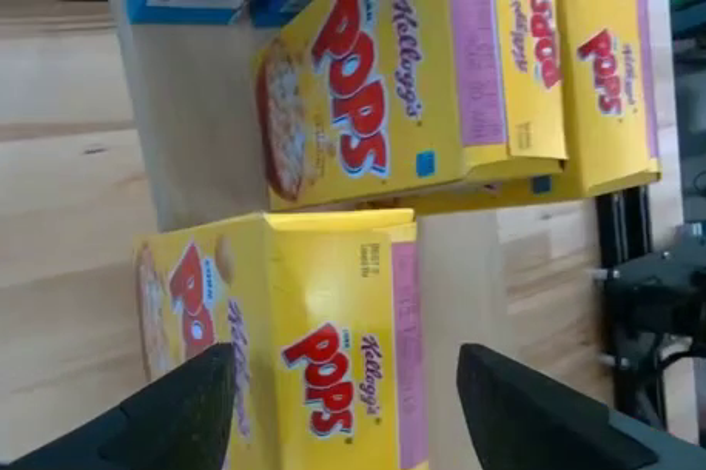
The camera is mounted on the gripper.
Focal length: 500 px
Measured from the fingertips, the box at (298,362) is 0.013 m away.
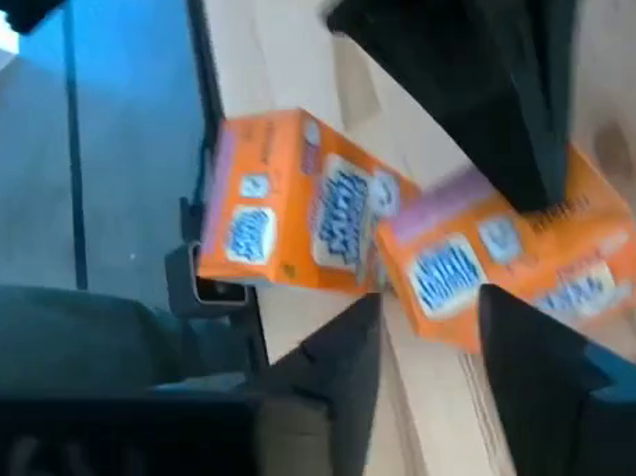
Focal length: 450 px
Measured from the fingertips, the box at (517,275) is 0.028 m away.
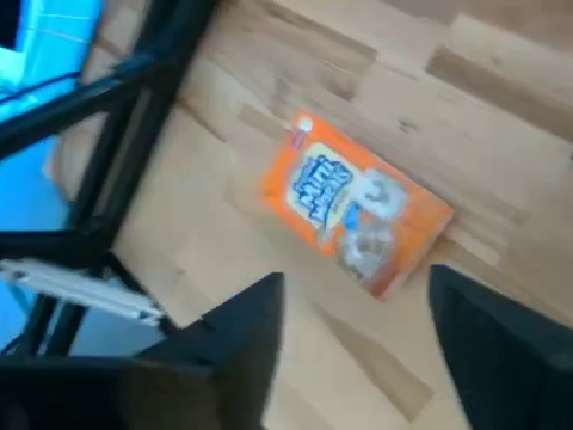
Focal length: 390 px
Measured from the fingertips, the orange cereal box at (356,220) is 0.188 m away.
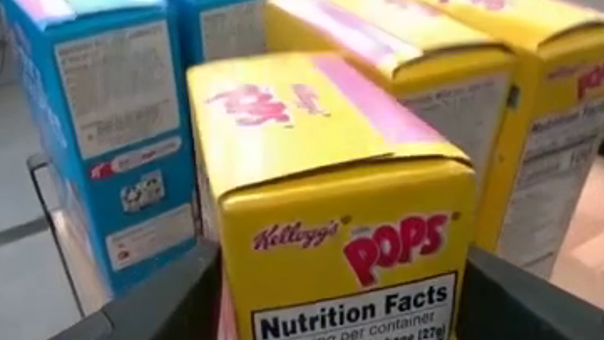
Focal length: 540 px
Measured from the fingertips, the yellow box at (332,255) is 0.024 m away.
